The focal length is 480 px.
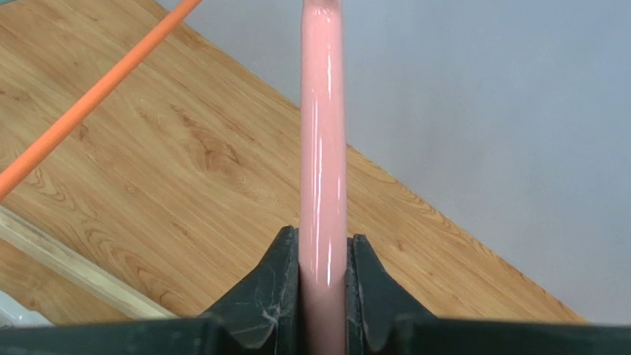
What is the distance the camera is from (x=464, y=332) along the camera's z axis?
34 mm

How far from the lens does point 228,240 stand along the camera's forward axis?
594mm

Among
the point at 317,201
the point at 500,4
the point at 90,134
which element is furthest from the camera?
the point at 90,134

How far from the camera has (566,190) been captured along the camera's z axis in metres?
0.545

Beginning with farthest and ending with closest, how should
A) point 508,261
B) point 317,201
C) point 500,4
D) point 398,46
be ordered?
point 508,261 → point 398,46 → point 500,4 → point 317,201

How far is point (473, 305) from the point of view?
2.081 feet

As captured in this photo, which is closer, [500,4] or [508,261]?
[500,4]

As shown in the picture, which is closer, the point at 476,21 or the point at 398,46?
the point at 476,21

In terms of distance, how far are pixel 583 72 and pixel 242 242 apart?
0.418 meters

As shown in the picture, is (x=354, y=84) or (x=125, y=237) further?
(x=354, y=84)

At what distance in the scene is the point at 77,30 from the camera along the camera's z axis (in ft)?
2.264

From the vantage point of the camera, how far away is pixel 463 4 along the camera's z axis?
0.477 m

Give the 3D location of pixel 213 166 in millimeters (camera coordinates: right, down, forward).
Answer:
(-134, -15, 639)

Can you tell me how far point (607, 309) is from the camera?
62.9 cm

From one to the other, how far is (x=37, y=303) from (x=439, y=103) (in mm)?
499

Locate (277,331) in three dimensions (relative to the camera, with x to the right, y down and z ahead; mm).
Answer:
(-6, 25, 77)

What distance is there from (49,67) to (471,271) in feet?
2.098

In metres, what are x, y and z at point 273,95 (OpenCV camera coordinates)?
(-0.062, -0.122, 0.723)

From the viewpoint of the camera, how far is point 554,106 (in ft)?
1.600

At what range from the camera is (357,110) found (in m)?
0.661

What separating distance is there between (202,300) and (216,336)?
0.539 m

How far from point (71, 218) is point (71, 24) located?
30.5 cm

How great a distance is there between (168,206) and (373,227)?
0.886 ft
